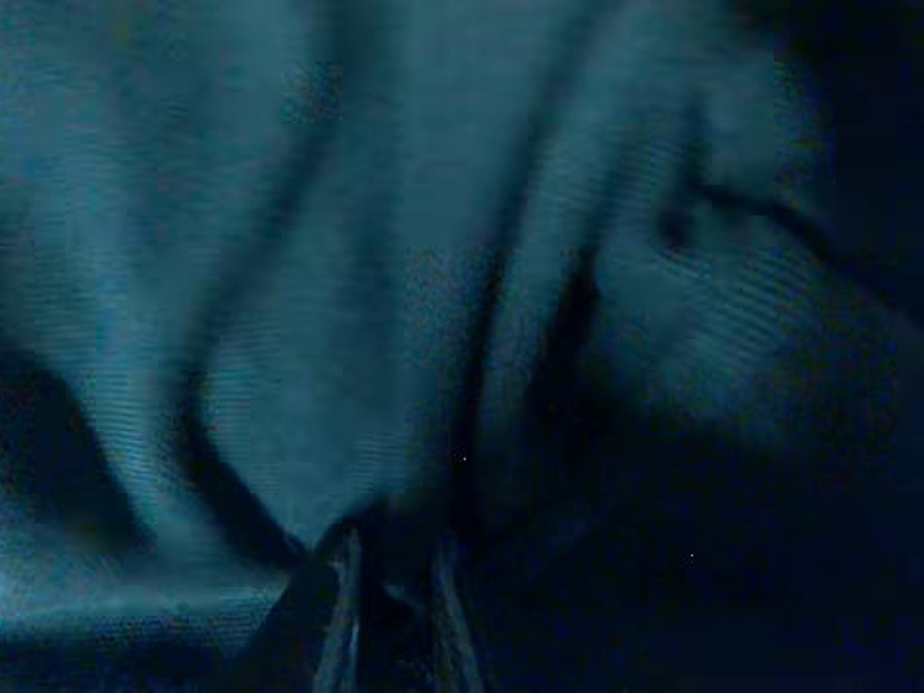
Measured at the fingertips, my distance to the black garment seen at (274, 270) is 5.2 cm.
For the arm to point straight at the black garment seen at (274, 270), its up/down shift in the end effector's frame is 3.9 cm up.
